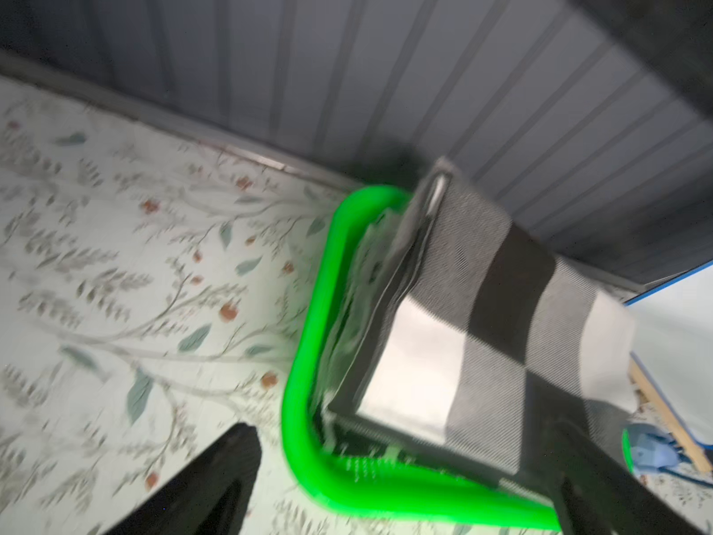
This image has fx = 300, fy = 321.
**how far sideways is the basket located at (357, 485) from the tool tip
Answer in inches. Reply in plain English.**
Centering the tool tip on the basket calls for a sideways translation of 1.1 inches to the left.

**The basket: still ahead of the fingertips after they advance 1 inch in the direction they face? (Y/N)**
Y

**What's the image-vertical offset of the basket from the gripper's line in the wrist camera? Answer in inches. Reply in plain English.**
The up/down offset of the basket from the tool axis, in the tool frame, is 5.2 inches down.

